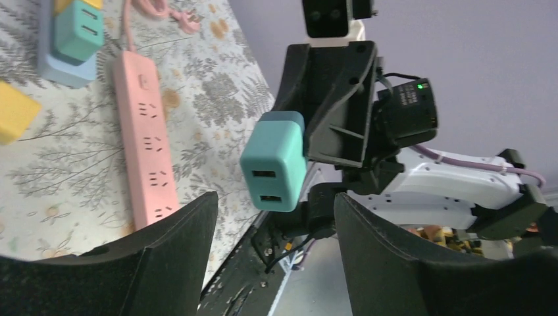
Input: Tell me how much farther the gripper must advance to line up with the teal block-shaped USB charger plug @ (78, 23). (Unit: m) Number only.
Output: 0.171
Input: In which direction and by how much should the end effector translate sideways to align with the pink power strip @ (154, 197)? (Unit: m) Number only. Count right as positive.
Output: -0.139
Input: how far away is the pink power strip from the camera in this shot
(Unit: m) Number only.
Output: 0.314
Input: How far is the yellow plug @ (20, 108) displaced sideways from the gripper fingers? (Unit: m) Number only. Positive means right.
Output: -0.215
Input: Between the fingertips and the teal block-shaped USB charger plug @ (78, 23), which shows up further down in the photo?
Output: the fingertips
